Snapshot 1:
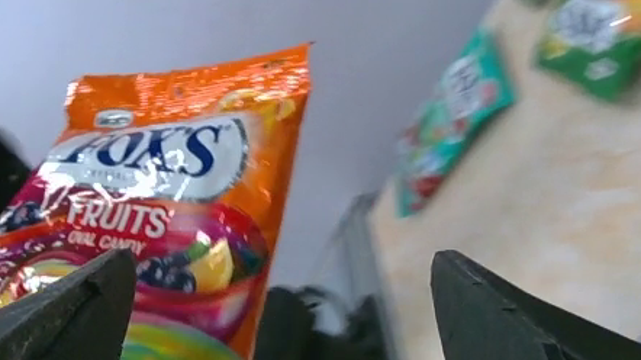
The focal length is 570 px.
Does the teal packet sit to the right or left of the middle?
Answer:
Right
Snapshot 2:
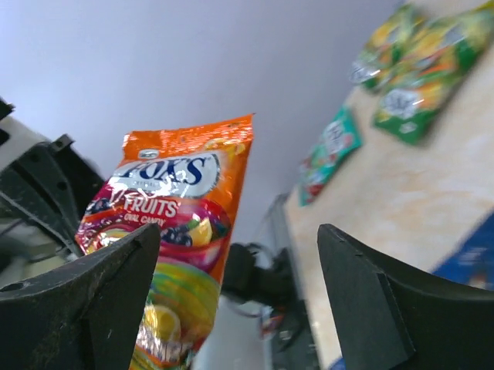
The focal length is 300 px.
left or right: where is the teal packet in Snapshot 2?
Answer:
Right
